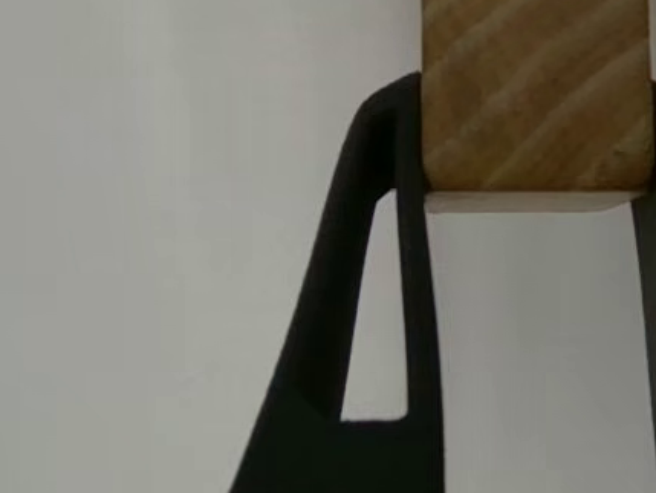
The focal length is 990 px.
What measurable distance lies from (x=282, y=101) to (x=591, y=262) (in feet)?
0.25

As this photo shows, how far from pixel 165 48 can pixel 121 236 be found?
0.05 meters

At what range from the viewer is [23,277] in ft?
0.80

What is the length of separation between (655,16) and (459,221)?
0.06 m

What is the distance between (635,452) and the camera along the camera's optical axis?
24.3 centimetres

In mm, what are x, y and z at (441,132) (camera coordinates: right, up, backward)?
(13, 13, -108)

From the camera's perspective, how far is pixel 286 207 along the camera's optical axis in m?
0.22

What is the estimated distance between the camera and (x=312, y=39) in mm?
198

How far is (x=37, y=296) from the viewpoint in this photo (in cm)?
24.6

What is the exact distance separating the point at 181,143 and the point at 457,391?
8.9 centimetres

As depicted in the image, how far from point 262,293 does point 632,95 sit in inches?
5.59

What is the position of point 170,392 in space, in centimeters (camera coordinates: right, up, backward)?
(-3.8, -3.5, -25.6)

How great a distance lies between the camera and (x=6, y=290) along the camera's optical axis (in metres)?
0.25

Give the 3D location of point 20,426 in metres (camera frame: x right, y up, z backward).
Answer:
(-0.077, -0.045, -0.270)

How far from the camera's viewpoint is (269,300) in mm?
236

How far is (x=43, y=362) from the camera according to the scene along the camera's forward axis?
0.26 metres

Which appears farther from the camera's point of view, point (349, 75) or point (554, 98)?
point (349, 75)

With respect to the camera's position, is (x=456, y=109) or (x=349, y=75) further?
(x=349, y=75)

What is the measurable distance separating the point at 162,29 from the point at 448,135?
0.361 ft

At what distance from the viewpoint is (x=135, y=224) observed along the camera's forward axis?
230 millimetres
